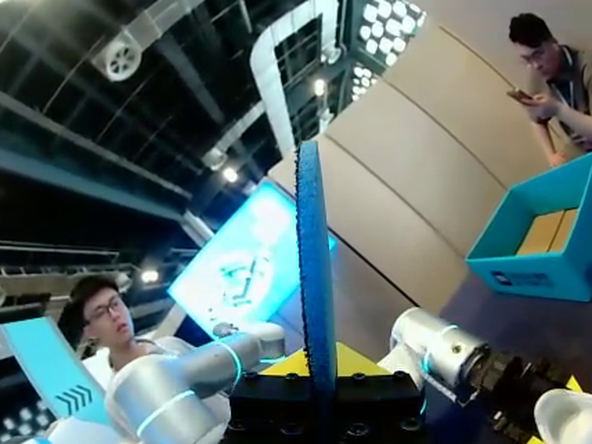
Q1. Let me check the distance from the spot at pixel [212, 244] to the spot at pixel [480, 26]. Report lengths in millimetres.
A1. 2213

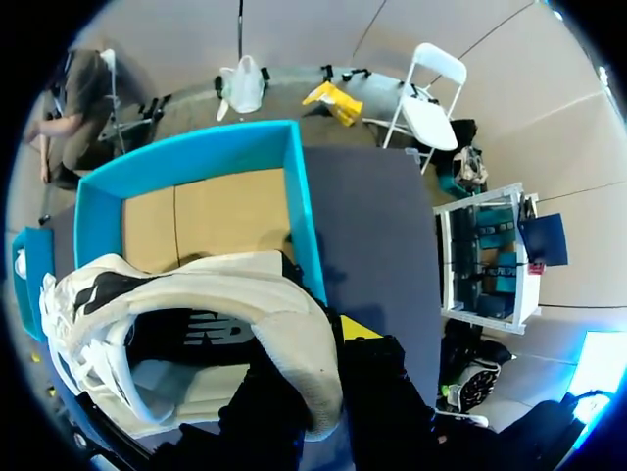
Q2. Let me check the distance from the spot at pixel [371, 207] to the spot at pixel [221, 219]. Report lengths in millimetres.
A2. 282

